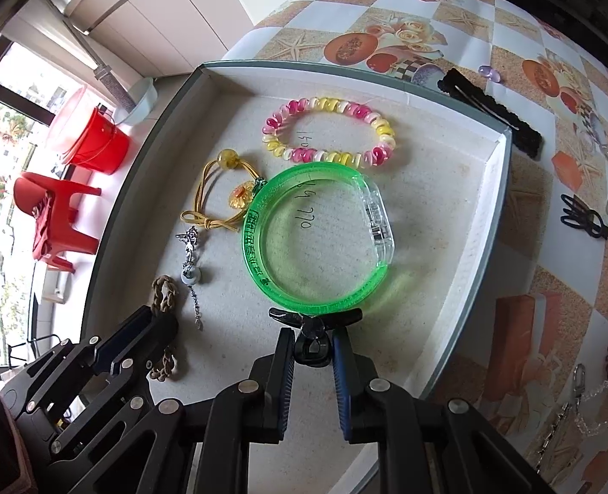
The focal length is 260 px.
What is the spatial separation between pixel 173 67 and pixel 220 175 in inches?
51.73

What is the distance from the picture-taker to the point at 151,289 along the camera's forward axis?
16.0 centimetres

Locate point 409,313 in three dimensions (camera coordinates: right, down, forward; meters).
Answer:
(0.053, 0.032, 0.120)

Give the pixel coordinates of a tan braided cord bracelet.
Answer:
(165, 295)

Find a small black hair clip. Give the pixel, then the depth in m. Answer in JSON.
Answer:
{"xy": [314, 325], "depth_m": 0.113}

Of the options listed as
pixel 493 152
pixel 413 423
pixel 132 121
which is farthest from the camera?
pixel 132 121

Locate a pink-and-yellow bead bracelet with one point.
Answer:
(327,129)

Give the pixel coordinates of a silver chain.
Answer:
(190,269)

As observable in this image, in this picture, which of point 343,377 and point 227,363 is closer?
point 343,377

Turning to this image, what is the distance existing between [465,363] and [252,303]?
120 millimetres

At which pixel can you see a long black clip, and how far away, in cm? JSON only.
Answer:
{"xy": [489, 107], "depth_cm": 12.6}

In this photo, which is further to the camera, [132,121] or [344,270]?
[132,121]

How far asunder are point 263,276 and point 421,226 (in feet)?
0.278

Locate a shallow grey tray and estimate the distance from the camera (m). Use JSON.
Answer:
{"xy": [499, 193], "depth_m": 0.090}

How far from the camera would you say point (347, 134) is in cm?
14.4

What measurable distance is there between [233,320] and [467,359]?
0.131m

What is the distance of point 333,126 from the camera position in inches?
5.80

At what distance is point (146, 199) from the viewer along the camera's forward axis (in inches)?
6.56

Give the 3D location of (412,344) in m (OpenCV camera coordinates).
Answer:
(0.054, 0.048, 0.116)

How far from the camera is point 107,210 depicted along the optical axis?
1070mm

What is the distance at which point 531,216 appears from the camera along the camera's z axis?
0.111 m

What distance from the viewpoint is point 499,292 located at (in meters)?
0.110

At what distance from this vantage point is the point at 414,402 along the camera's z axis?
64mm
